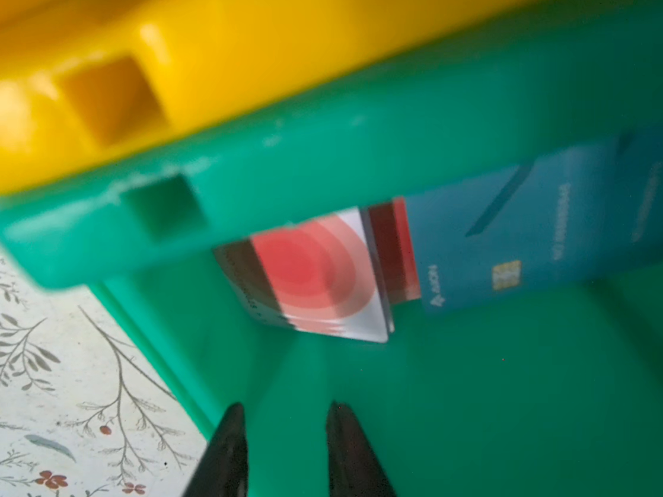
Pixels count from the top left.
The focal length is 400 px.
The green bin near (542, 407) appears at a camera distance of 109 millimetres.
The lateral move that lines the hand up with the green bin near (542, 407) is 70 millimetres to the right.
